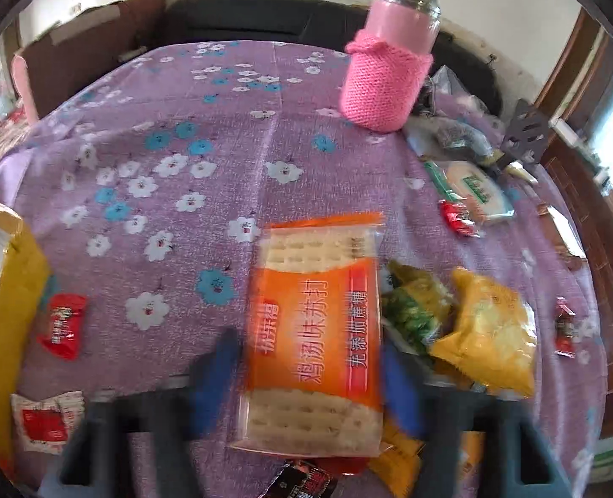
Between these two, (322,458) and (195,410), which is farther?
(322,458)

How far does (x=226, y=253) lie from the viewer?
14.5 cm

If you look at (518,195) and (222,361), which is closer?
(222,361)

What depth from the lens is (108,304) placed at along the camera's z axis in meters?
0.12

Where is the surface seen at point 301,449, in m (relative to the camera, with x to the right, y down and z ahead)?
(-0.002, 0.079, 0.081)

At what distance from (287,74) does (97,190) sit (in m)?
0.28

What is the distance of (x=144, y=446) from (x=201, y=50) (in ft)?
1.82

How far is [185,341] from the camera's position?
116 mm

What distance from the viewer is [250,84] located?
0.28m

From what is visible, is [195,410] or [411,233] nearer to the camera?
[195,410]

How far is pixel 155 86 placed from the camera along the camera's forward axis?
25.5 centimetres

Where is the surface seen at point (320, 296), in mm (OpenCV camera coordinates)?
(6, 21, 112)

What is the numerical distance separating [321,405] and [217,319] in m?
0.07

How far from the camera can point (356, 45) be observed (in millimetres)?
188

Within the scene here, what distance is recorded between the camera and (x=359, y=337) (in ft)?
0.33

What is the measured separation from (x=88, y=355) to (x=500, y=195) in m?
0.37

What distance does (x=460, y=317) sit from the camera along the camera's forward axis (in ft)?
0.36

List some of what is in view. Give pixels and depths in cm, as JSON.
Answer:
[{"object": "tabletop", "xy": [170, 142], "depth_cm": 18.2}, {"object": "bottle", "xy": [387, 70], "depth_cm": 19.1}, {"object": "large cracker packet", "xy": [318, 332], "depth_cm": 10.3}]
